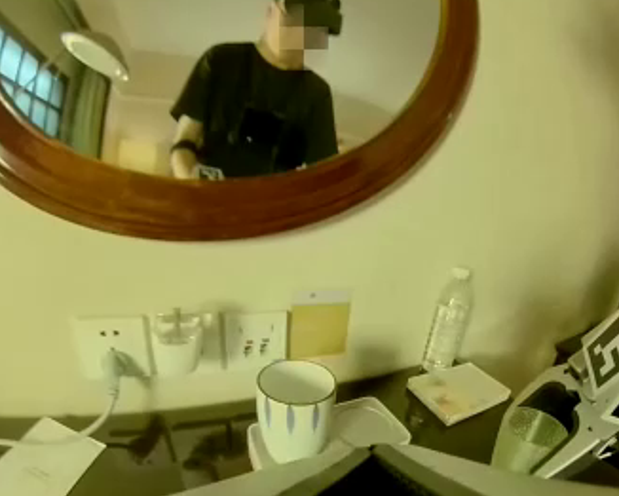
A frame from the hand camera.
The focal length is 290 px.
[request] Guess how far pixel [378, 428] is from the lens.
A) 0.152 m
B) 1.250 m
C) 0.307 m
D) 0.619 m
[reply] C
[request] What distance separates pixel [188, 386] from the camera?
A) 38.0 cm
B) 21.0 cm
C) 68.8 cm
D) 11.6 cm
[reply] A
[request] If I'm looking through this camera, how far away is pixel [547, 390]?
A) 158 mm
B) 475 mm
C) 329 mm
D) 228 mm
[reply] D
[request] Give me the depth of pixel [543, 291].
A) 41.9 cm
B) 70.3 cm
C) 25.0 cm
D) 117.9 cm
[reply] B
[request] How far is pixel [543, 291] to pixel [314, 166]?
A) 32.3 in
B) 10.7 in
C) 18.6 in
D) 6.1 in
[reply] A
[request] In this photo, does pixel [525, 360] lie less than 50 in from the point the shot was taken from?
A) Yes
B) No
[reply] A
